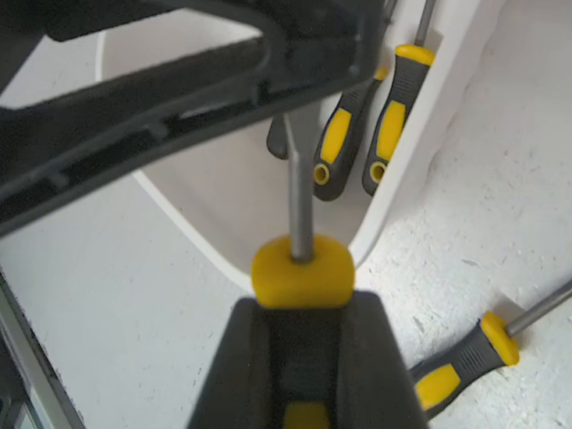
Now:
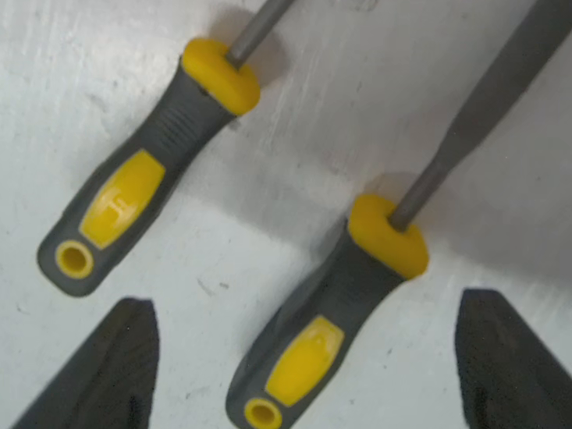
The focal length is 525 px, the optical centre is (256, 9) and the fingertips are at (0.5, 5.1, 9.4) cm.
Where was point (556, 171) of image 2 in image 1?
out of view
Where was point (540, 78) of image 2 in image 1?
out of view
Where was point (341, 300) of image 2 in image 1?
out of view
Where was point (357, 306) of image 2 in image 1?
out of view
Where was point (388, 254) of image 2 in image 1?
out of view
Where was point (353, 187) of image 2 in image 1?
out of view
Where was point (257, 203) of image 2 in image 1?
[507, 424]
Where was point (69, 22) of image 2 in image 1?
[414, 274]
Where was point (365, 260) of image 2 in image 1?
out of view
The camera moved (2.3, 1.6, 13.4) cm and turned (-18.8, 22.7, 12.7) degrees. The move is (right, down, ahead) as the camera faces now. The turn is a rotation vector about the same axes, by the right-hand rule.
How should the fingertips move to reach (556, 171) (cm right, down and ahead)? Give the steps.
In image 1: out of view, so can't triangulate
Estimated depth ≈ 9.6 cm
Right of the camera ≈ 5.5 cm
Down from the camera ≈ 2.7 cm
Offset = (right, down, depth) - fingertips = (5.5, 2.7, 9.6) - (0.5, 5.1, 9.4) = (5.0, -2.4, 0.2) cm
Between the fingers? no
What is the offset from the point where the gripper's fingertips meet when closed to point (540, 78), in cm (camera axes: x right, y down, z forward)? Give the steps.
In image 1: out of view, so can't triangulate
Estimated depth ≈ 9.2 cm
Right of the camera = (x - centre x) · depth / focal length = (540 - 256) · 9.2 / 525 = 5.0 cm
Down from the camera = (y - centre y) · depth / focal length = (78 - 9) · 9.2 / 525 = 1.2 cm
Offset = (right, down, depth) - fingertips = (5.0, 1.2, 9.2) - (0.5, 5.1, 9.4) = (4.5, -3.9, -0.2) cm
Between the fingers? no
